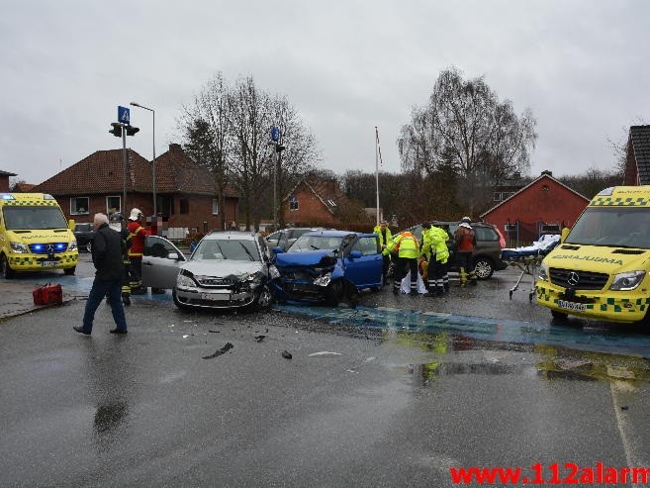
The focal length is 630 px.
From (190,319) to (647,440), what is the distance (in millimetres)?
8125

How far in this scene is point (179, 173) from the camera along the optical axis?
4743cm

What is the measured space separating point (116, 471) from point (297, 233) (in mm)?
16779

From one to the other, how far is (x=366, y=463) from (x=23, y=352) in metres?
5.97

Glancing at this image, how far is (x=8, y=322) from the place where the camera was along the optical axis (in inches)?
435

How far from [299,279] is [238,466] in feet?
27.9

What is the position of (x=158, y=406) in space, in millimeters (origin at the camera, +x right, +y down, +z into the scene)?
(-1651, 1612, 6254)

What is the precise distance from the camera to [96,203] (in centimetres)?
5052

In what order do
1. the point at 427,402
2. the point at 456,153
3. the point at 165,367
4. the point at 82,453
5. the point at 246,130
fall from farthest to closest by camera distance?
1. the point at 456,153
2. the point at 246,130
3. the point at 165,367
4. the point at 427,402
5. the point at 82,453

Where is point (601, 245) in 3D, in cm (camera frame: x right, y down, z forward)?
(471, 3, 1062)

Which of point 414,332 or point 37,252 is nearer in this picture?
point 414,332

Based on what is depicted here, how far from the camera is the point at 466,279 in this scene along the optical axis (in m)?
17.4

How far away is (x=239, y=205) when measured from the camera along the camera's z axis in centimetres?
5137

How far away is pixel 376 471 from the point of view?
457 centimetres

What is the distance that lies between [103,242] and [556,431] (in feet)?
23.8

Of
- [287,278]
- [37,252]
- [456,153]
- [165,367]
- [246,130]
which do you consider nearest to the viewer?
[165,367]

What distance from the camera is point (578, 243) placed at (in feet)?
36.1

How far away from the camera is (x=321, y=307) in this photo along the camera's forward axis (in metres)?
13.2

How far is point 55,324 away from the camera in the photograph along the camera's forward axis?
35.9 feet

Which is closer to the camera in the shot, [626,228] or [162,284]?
[626,228]

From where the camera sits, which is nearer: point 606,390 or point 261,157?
point 606,390

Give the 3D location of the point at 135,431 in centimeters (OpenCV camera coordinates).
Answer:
(-167, 164, 552)

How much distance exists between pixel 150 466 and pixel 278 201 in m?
39.7
